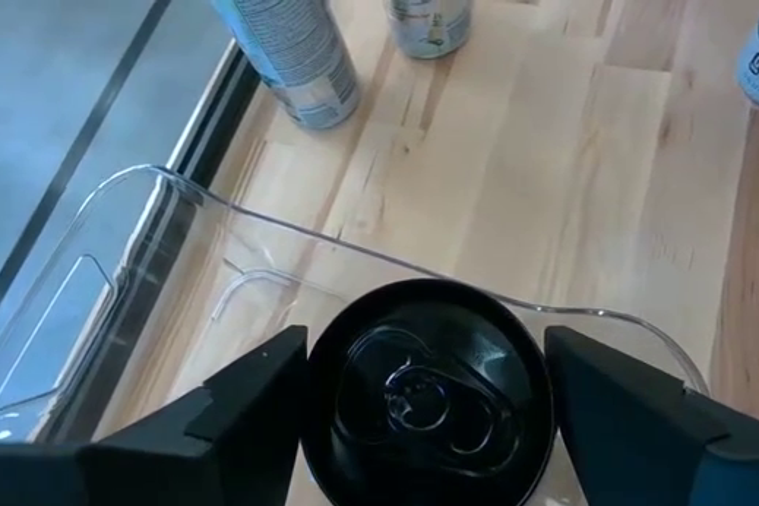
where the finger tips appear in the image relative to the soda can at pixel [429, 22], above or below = Below.
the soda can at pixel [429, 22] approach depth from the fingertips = 23 centimetres.
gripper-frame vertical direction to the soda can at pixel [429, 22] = Up.
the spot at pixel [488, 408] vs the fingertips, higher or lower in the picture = Lower.
